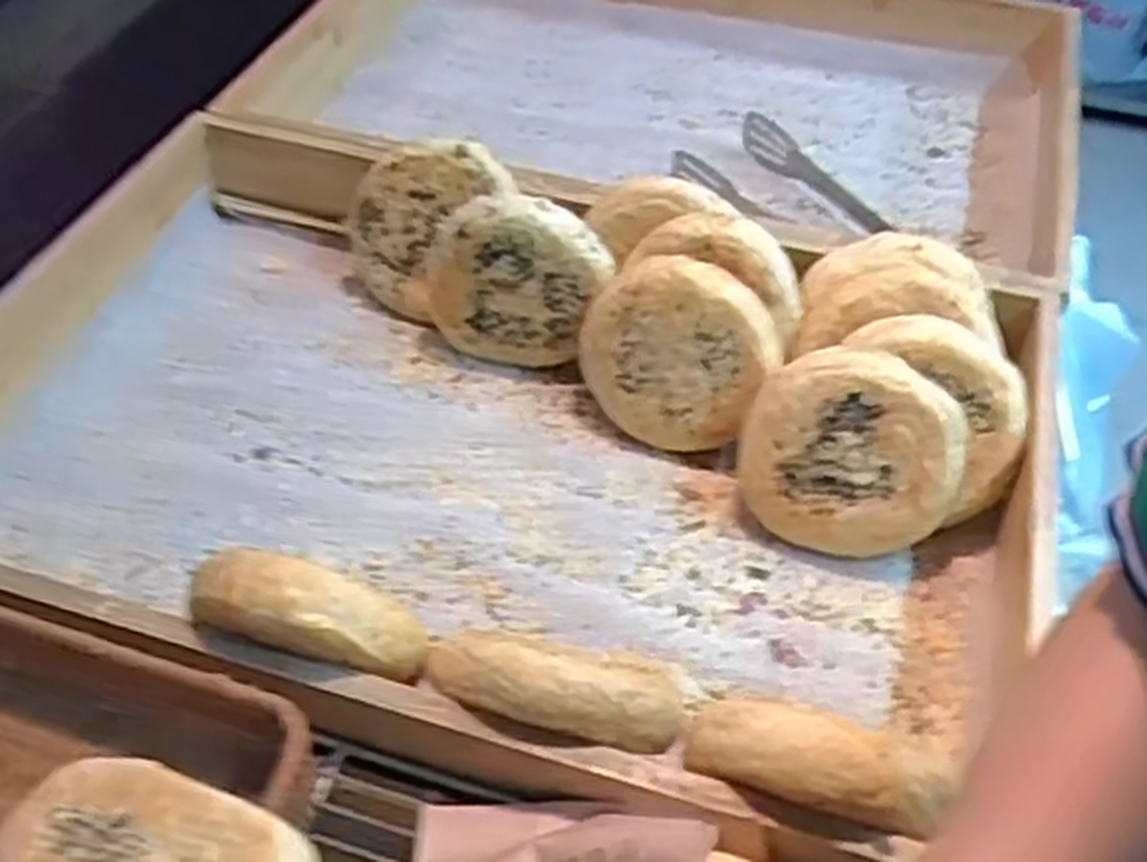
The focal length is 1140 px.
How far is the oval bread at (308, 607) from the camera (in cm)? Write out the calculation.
Endpoints: (192, 574), (429, 641)
Actual span ≈ 10.8 cm
Span in the image = √((429 − 192)² + (641 − 574)²) = 246 px
Depth = focal length × actual span / span in the image = 1140 × 10.8 / 246 = 50.0 cm
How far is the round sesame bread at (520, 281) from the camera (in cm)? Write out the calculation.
Endpoints: (424, 273), (614, 273)
Actual span ≈ 12.1 cm
Span in the image = 614 − 424 = 190 px
Depth = focal length × actual span / span in the image = 1140 × 12.1 / 190 = 72.6 cm
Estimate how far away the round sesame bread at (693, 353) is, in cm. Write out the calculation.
Endpoints: (577, 353), (784, 353)
Actual span ≈ 12.3 cm
Span in the image = 784 − 577 = 207 px
Depth = focal length × actual span / span in the image = 1140 × 12.3 / 207 = 67.7 cm
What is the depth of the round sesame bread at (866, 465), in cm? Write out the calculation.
Endpoints: (737, 452), (968, 452)
Actual span ≈ 12.7 cm
Span in the image = 968 − 737 = 231 px
Depth = focal length × actual span / span in the image = 1140 × 12.7 / 231 = 62.7 cm
